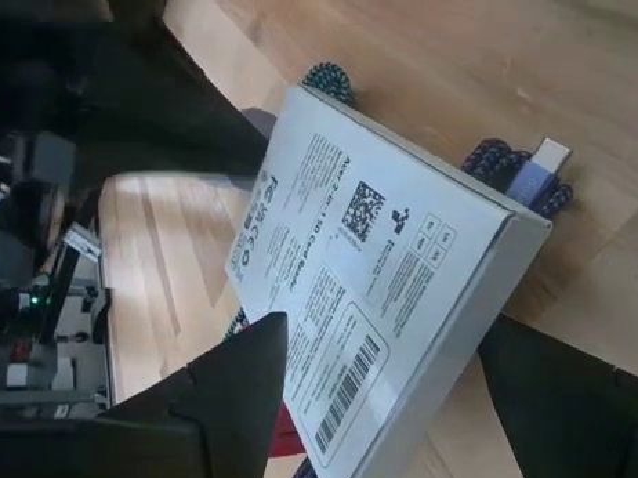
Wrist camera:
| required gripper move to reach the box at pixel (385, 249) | Left: 0 cm, up: 2 cm, forward: 0 cm |
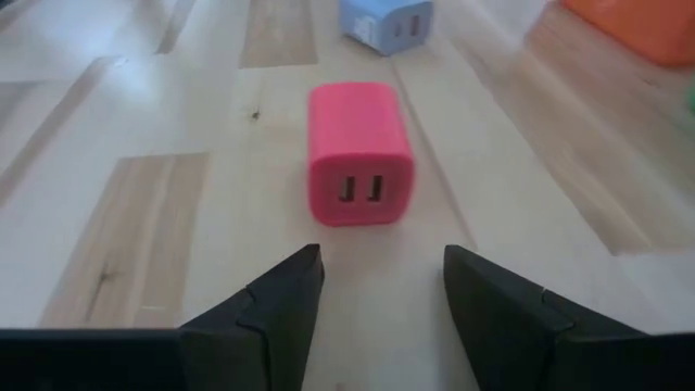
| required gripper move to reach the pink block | Left: 1 cm, up: 3 cm, forward: 1 cm |
